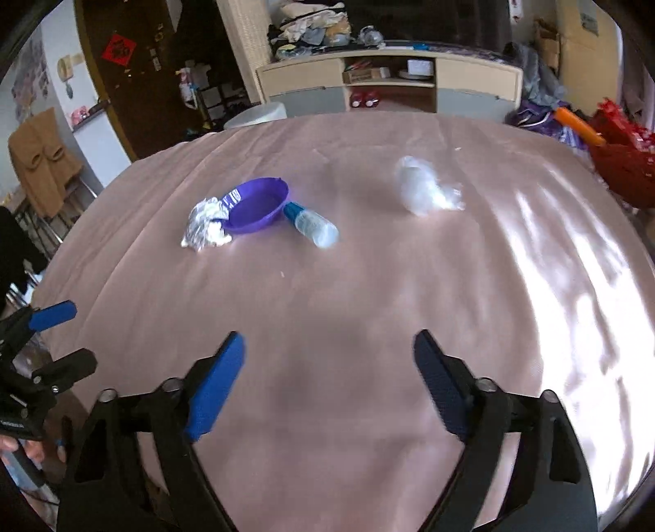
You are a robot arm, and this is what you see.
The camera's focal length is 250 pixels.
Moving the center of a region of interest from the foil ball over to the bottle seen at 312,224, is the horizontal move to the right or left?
right

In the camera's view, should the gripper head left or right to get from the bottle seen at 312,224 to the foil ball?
left

